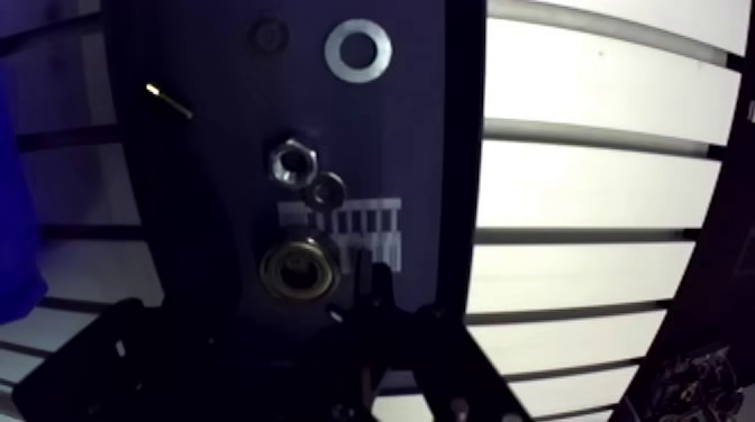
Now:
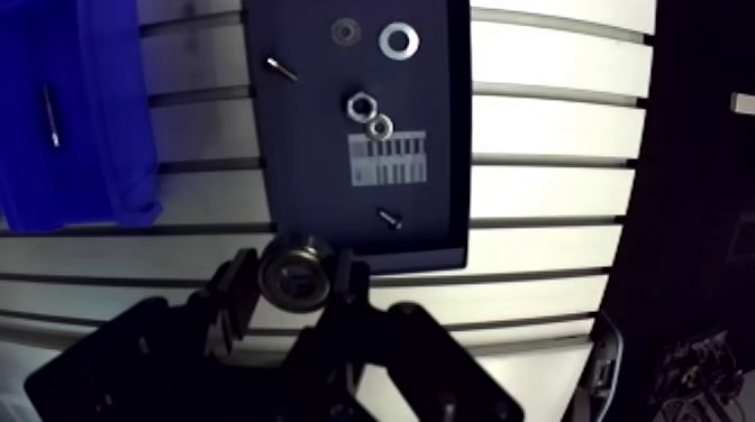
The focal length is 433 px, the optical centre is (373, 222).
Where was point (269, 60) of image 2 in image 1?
[148, 86]
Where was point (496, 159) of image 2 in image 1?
[506, 235]
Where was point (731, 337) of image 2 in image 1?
[732, 352]
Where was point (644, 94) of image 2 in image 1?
[721, 141]
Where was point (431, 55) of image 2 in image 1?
[416, 71]
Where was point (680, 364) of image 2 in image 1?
[680, 379]
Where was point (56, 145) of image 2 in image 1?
out of view
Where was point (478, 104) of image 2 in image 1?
[488, 151]
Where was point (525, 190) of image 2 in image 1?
[546, 275]
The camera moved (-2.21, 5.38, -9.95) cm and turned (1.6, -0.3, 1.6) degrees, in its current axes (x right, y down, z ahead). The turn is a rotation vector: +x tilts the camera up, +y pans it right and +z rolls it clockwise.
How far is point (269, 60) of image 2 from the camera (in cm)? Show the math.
Match in image 1: (148, 86)
Lens distortion: too large to triangulate
Depth ≈ 24.2 cm
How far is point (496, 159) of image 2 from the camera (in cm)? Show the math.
Match in image 1: (506, 235)
Lens distortion: small
With the camera's turn undone = (506, 235) rotated by (-1.6, 0.3, -1.6) degrees = (509, 243)
Parallax in y = 243 - 159 = 84 px
Pixels from centre = 243 - 222 = 21 px
Depth = (focal length * move down - pixels from centre * move ahead) / parallax = (433 * 5.38 - 21 * (-9.95)) / 84 = (2329.54 - (-208.95)) / 84 = 2538.49 / 84 = 30.2 cm
